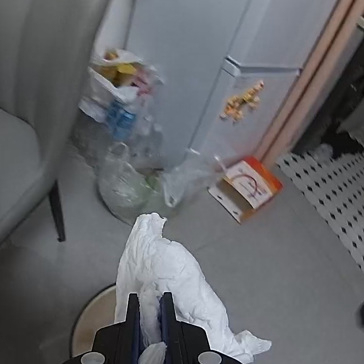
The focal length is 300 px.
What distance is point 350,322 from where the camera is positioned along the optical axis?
3.506 ft

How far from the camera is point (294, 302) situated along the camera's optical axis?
3.412ft

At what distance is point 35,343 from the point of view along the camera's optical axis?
669 mm

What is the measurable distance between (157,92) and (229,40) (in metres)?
0.379

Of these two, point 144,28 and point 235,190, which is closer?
point 144,28

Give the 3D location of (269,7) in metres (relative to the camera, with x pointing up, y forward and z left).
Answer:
(0.476, 0.686, -0.243)

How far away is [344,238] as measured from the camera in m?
1.406

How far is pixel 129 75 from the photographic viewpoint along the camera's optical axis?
105.8cm

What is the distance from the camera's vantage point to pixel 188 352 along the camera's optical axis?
0.256ft

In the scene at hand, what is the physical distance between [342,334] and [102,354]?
131.3 cm

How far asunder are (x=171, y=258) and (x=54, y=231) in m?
0.907

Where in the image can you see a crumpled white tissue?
(172, 275)

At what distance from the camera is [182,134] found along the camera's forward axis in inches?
42.48

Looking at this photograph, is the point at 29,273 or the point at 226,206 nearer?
the point at 29,273

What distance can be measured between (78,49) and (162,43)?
64.8 cm

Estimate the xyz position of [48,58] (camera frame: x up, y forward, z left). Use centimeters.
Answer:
(24.4, 49.7, 24.3)

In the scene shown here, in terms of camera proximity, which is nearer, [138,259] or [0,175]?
[138,259]

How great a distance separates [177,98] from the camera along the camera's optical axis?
3.415 feet

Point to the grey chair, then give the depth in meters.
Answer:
[11, 75], 0.580 meters
